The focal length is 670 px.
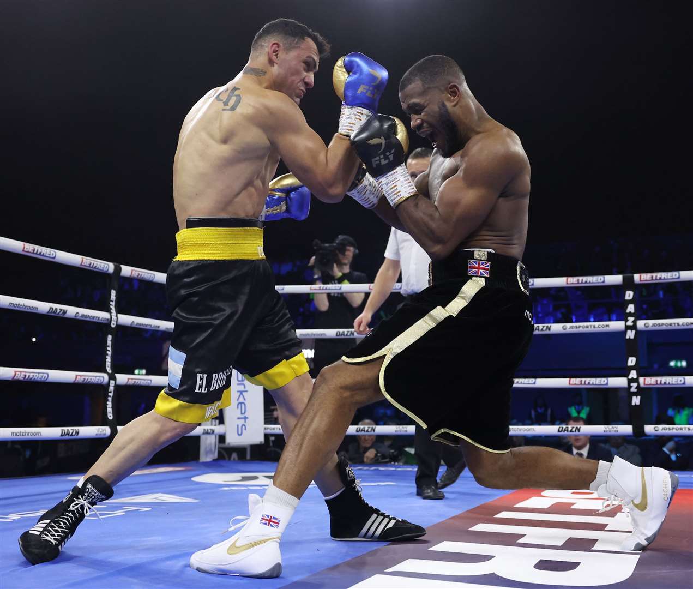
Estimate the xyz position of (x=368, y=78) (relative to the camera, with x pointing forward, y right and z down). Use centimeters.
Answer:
(195, 6, -63)

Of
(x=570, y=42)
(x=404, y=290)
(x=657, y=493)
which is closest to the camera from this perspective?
(x=657, y=493)

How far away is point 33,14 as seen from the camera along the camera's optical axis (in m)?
6.30

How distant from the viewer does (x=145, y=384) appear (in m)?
3.85

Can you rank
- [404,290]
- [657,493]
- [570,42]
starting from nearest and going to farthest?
[657,493] → [404,290] → [570,42]

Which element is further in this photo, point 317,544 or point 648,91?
point 648,91

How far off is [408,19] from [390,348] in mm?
5726

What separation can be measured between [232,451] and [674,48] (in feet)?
19.5

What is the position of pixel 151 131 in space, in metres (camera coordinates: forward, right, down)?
(8.68, -2.53, -2.11)

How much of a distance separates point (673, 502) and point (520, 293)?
151 centimetres

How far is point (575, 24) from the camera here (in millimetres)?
6457

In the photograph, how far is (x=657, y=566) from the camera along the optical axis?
5.40ft

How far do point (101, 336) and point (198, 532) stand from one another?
1053 cm

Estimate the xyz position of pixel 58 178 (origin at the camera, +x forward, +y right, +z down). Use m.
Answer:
(9.76, -4.21, -1.70)

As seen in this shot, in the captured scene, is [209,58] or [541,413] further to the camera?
[541,413]

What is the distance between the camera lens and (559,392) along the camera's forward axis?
33.7ft

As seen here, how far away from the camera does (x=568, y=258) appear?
10922mm

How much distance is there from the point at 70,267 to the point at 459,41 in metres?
8.84

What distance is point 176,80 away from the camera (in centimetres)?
753

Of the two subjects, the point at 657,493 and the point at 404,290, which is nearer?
the point at 657,493

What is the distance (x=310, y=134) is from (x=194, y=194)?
1.23 ft

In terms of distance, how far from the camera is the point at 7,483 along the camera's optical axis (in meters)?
3.26

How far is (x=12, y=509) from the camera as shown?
2504mm
